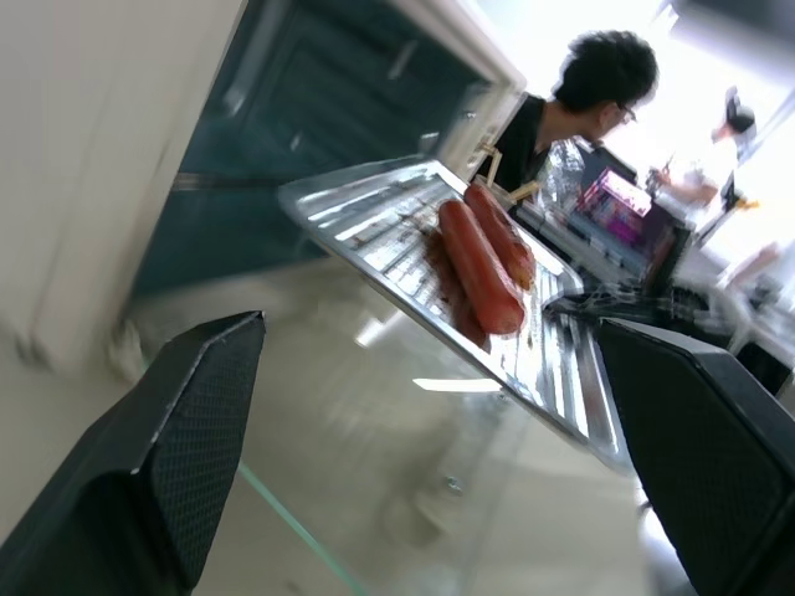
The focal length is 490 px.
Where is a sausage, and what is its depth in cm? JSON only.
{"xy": [492, 294], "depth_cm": 22.8}
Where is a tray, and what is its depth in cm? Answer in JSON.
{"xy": [370, 214], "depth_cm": 26.8}
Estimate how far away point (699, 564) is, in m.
0.069
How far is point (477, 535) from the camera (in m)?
0.249
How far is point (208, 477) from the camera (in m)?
0.072
